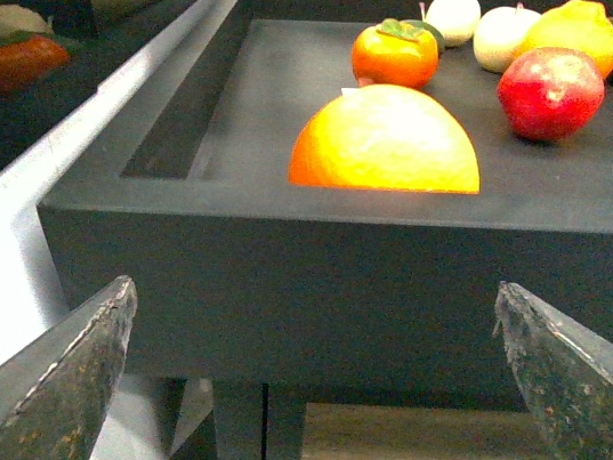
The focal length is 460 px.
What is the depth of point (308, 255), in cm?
16.6
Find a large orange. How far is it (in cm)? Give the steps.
Pixel: (384, 140)
Opposite edges: (300, 133), (471, 142)
Size in the image = √((471 - 300)² + (142 - 133)²) = 171 px
Physical size ≈ 8.0 cm
Distance from the camera = focal length × physical size / size in the image = 460 × 8.0 / 171 = 21.5 cm
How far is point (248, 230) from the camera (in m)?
0.162
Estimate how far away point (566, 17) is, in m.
0.429
